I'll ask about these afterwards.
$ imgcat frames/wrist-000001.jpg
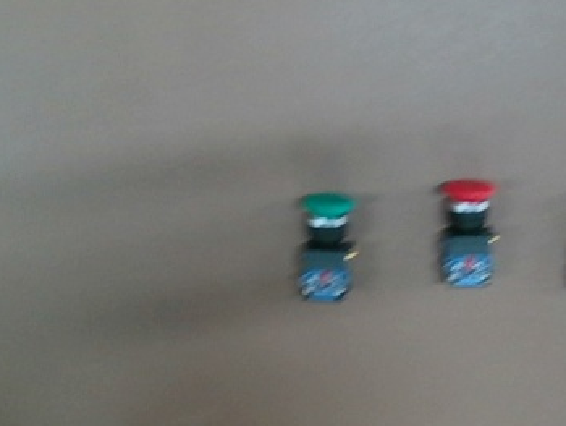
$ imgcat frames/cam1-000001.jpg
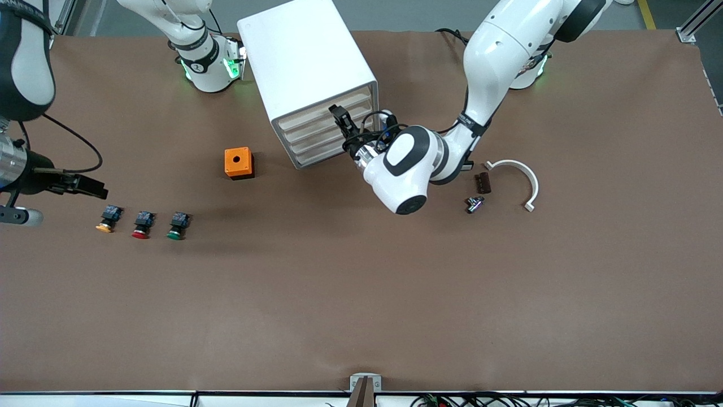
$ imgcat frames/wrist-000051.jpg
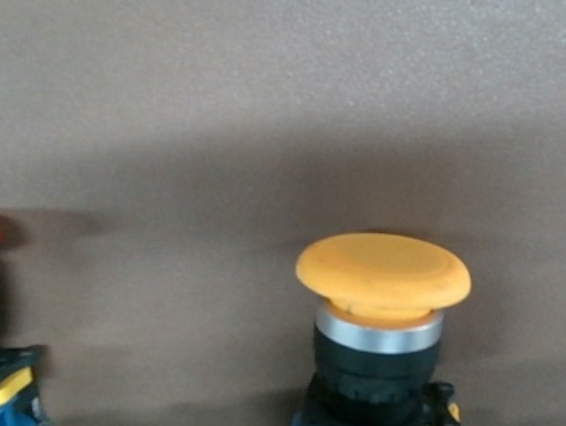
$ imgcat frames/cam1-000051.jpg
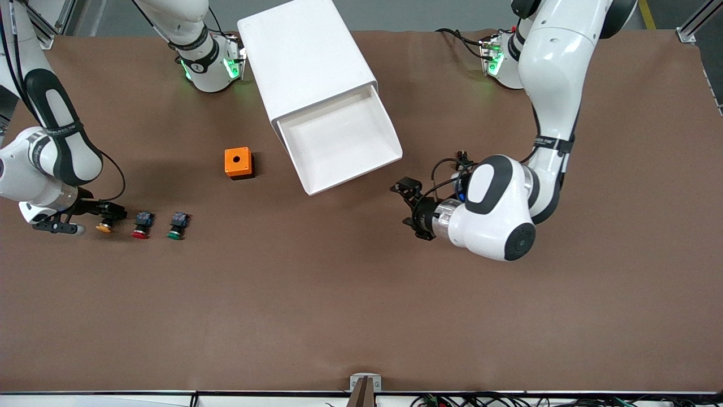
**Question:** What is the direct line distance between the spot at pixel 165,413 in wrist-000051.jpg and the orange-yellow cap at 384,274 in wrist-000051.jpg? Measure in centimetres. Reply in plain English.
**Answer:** Straight-line distance, the spot at pixel 165,413 in wrist-000051.jpg to the orange-yellow cap at 384,274 in wrist-000051.jpg: 8 cm.

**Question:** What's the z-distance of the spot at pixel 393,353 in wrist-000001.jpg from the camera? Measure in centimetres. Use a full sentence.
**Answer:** From where the picture was taken, the spot at pixel 393,353 in wrist-000001.jpg is about 51 cm away.

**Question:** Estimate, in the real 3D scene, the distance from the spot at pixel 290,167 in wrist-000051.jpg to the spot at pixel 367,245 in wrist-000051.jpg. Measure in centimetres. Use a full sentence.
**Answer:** Going straight from the spot at pixel 290,167 in wrist-000051.jpg to the spot at pixel 367,245 in wrist-000051.jpg covers 3 cm.

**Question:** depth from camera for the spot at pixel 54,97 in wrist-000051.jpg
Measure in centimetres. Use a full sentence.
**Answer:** Measured from the camera, the spot at pixel 54,97 in wrist-000051.jpg is 17 cm away.

